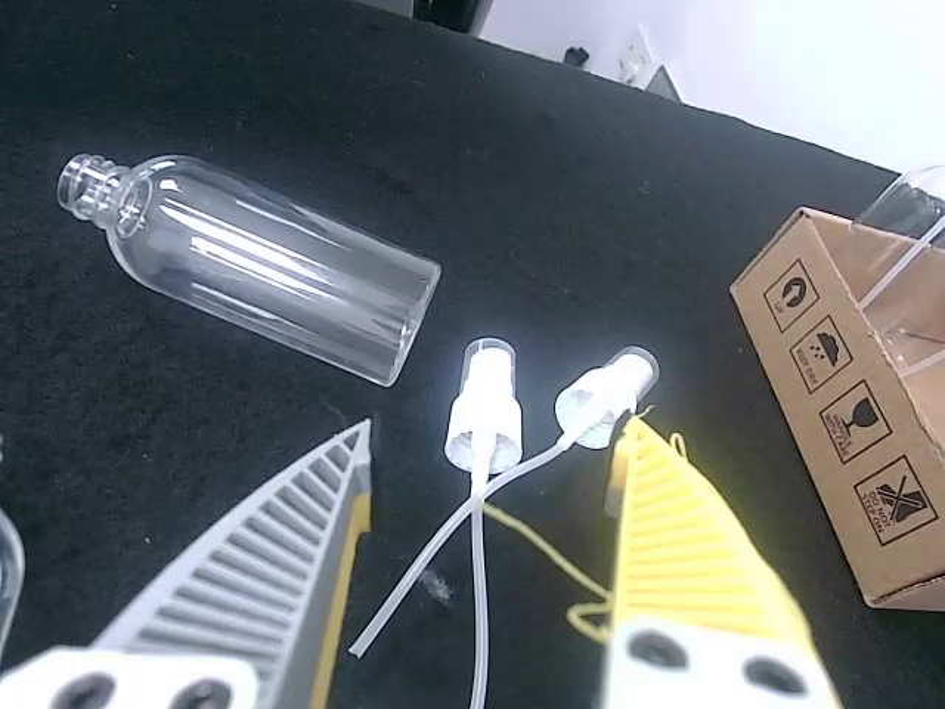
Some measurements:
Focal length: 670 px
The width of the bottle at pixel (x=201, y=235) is 0.04 meters.
